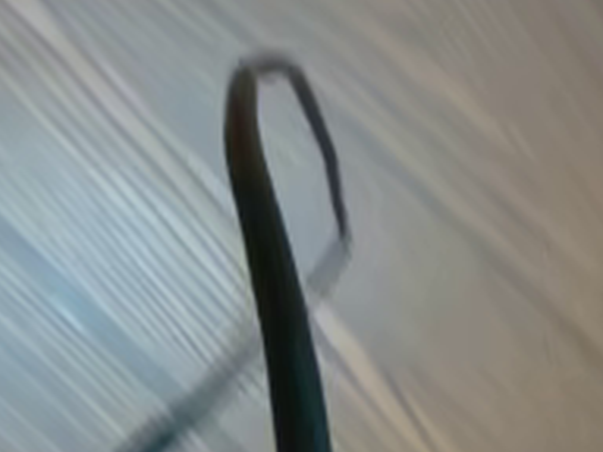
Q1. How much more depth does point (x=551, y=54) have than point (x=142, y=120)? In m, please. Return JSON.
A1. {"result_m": 0.080}

